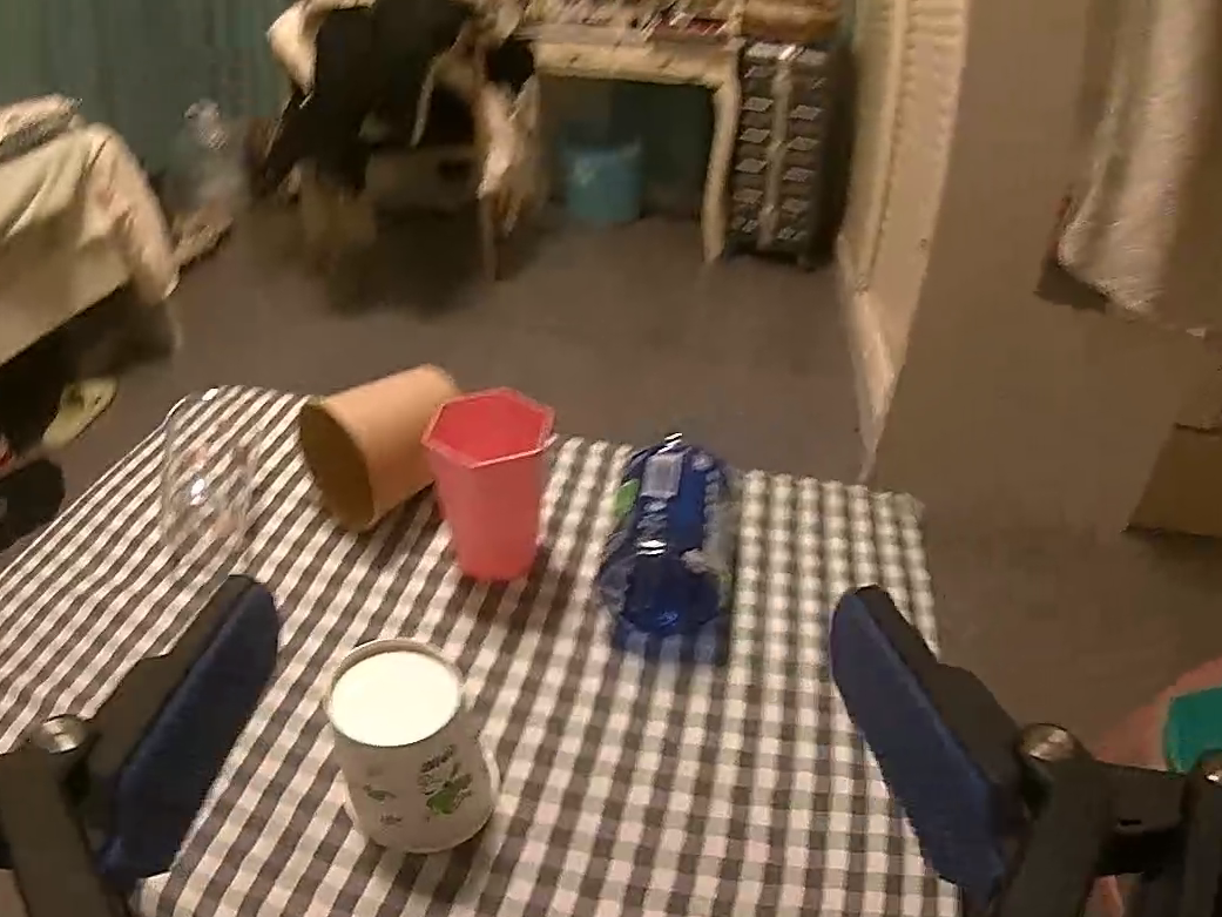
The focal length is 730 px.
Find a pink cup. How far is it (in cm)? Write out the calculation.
Location: (487, 499)
Endpoints: (434, 476), (542, 490)
Span in pixels = sqrt((542 - 434)^2 + (490 - 476)^2) = 109 px
Actual span ≈ 5.4 cm
Depth = focal length * actual span / span in pixels = 730 * 5.4 / 109 = 36.2 cm
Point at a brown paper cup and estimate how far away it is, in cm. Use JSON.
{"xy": [364, 451], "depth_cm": 39.5}
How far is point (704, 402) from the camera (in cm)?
153.2
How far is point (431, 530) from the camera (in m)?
0.441
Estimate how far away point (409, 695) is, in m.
0.248
